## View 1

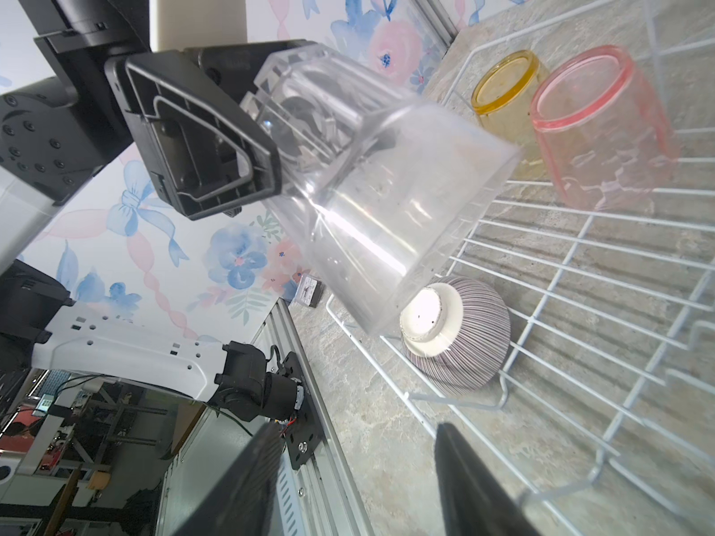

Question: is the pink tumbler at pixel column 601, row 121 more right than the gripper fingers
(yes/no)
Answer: Yes

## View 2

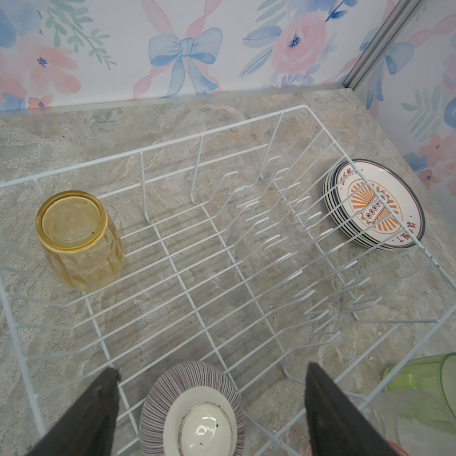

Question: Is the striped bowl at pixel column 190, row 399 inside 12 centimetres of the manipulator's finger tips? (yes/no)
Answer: No

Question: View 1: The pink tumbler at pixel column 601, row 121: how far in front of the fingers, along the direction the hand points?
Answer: ~16.0 centimetres

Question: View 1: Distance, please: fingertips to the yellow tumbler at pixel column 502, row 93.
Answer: ~30.9 centimetres

